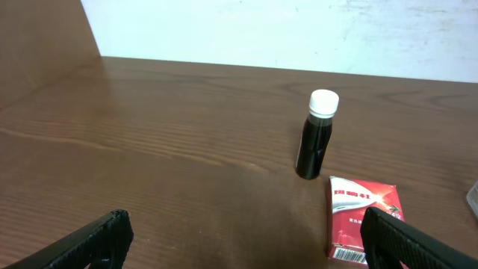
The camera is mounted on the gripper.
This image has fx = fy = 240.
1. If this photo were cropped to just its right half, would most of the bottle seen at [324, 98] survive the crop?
yes
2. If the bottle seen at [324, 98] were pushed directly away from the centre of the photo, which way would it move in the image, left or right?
right
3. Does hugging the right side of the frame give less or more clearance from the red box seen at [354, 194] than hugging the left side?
less
